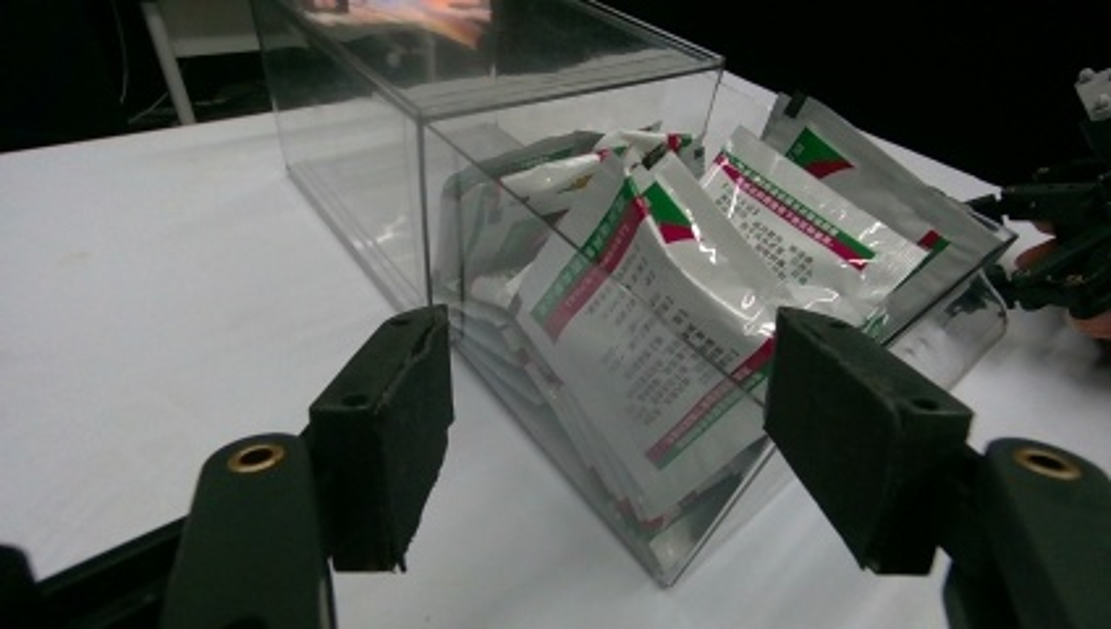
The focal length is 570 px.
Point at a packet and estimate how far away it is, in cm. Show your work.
Pixel: (842, 258)
Edges: (708, 172), (887, 295)
Size in pixels = √((887 − 708)² + (295 − 172)²) = 217 px
True size ≈ 6.6 cm
Distance from the camera = focal length × true size / size in pixels = 570 × 6.6 / 217 = 17.3 cm
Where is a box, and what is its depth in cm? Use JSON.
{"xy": [433, 98], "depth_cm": 19.2}
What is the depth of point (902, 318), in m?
0.182
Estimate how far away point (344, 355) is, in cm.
24.9
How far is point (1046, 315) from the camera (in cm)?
33.1
